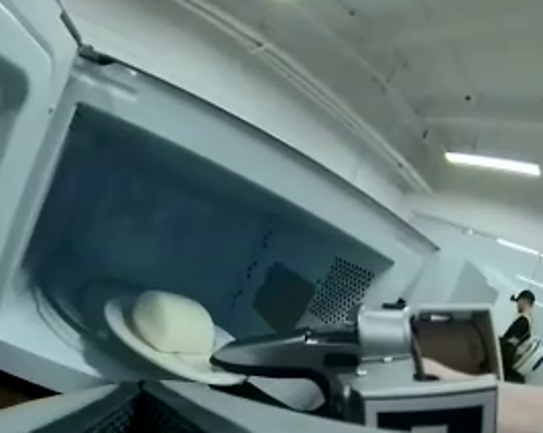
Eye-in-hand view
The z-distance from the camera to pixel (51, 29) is 101 mm.
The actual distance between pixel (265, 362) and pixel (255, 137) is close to 153 mm.
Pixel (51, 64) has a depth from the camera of 114 mm.
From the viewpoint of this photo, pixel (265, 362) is 205 mm away.
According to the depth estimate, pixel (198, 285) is 489 mm from the camera.
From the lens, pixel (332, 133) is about 4261 mm away.
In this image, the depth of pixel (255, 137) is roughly 208 mm.
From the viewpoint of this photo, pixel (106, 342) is 227 mm away.
